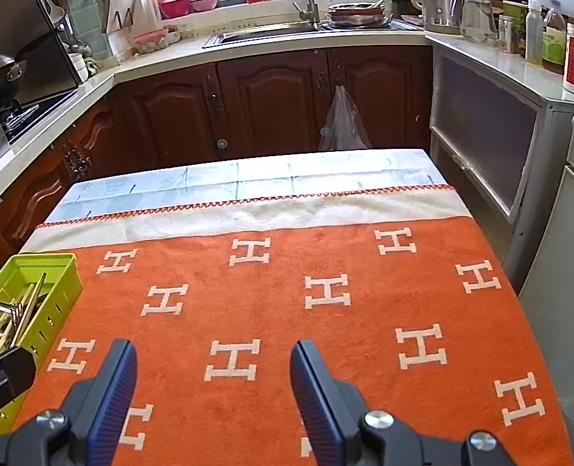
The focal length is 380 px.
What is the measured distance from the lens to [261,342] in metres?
0.33

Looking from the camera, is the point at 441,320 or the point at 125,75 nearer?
the point at 441,320

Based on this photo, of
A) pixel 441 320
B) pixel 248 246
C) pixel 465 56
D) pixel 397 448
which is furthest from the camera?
pixel 465 56

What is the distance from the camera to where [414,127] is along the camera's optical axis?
126.5 cm

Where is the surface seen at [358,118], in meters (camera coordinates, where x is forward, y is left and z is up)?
(1.218, -0.254, 0.388)

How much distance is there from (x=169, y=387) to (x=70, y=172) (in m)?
0.74

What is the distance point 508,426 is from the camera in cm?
23.9

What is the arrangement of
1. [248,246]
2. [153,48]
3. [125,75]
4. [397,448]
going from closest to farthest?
1. [397,448]
2. [248,246]
3. [125,75]
4. [153,48]

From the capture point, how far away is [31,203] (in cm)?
65.2

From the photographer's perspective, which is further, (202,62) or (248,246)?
(202,62)

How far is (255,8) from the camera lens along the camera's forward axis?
1449 millimetres

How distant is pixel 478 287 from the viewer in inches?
14.24

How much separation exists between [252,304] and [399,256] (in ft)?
0.57

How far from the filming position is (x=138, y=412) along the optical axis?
0.904 feet

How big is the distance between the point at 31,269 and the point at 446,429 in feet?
1.65

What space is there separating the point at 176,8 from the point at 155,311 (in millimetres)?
1576

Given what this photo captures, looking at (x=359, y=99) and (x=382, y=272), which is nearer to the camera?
(x=382, y=272)

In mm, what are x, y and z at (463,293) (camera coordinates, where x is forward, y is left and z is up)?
(358, -189, -60)

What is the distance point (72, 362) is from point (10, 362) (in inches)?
9.71

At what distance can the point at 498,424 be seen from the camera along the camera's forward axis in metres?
0.24

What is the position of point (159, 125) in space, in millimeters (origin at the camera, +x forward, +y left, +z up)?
(1206, 434, 382)

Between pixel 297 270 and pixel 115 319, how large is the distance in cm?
20.7

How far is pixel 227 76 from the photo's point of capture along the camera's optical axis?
113.1 cm
